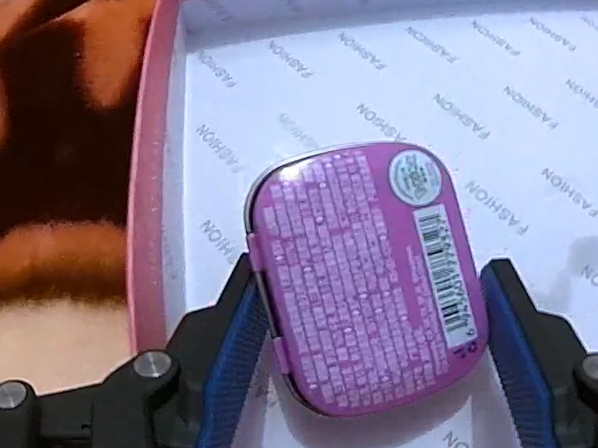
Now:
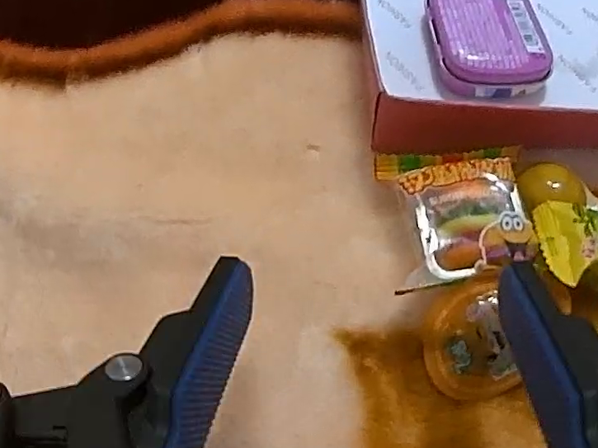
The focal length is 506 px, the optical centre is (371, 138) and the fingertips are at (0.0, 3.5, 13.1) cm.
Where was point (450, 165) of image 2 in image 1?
out of view
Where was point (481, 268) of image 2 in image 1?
out of view
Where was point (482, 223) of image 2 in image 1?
out of view
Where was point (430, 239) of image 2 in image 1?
out of view
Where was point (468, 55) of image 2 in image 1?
[339, 388]
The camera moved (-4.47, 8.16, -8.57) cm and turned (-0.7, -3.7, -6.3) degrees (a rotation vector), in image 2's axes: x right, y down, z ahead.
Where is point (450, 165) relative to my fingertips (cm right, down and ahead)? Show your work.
Same point in image 1: out of view, so can't triangulate
Depth: about 16.1 cm
Right of the camera = (x - centre x) * depth / focal length = (450 - 371) * 16.1 / 506 = 2.5 cm
Down from the camera = (y - centre y) * depth / focal length = (165 - 138) * 16.1 / 506 = 0.9 cm
From the fingertips = (right, down, depth) - fingertips = (2.5, 0.9, 16.1) - (0.0, 3.5, 13.1) = (2.5, -2.6, 3.0) cm
Is that point where the fingertips would close? no
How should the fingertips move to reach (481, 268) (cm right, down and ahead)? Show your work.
Same point in image 1: out of view, so can't triangulate
Depth: about 14.0 cm
Right of the camera: about 3.2 cm
Down from the camera: about 3.7 cm
From the fingertips = (right, down, depth) - fingertips = (3.2, 3.7, 14.0) - (0.0, 3.5, 13.1) = (3.2, 0.2, 0.9) cm
Is that point where the fingertips would close? maybe
